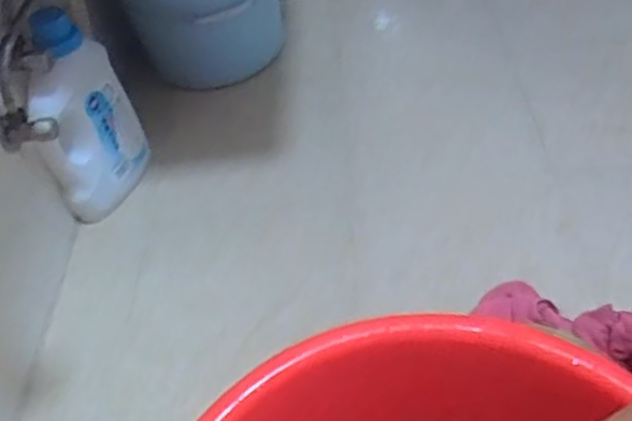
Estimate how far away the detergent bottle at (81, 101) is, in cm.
98.4
